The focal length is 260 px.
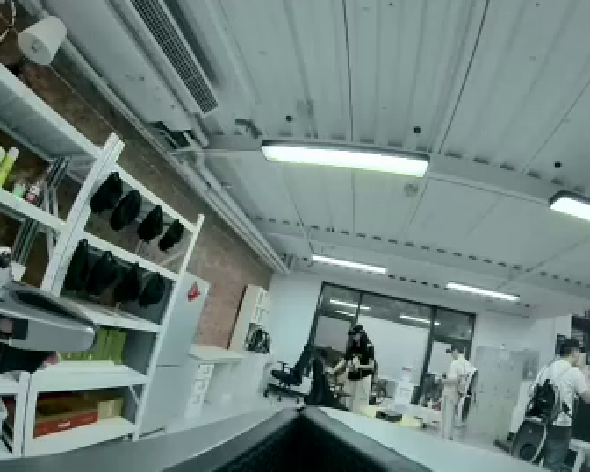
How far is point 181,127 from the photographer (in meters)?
2.05

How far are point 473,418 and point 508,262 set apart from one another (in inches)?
118.94

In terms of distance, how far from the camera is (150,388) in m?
1.85

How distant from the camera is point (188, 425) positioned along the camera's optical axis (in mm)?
2302

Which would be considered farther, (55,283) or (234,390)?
(234,390)

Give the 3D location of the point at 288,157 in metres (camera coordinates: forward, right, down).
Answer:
(1.997, -0.046, -0.592)

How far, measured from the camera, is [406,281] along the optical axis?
17.400ft

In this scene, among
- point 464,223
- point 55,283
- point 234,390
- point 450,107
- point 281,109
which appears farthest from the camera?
point 234,390

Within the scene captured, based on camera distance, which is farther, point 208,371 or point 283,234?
point 283,234

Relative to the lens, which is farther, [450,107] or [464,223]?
[464,223]

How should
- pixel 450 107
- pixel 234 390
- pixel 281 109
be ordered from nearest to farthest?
pixel 450 107, pixel 281 109, pixel 234 390

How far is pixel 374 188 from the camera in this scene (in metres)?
2.79

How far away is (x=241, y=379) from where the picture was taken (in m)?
3.94

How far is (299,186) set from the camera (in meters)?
3.22

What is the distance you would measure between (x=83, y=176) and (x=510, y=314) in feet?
22.82

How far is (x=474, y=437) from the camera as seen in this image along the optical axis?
343.9 cm

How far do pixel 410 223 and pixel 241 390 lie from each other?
3.64m

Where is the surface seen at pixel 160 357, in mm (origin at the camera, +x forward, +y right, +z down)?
(1965, -1145, 992)

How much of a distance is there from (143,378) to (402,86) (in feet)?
9.18

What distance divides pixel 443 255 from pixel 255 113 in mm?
3115

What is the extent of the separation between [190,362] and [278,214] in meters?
2.43

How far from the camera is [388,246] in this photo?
12.531 feet

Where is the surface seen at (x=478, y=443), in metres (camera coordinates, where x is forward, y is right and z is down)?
(3.217, 3.227, 3.473)
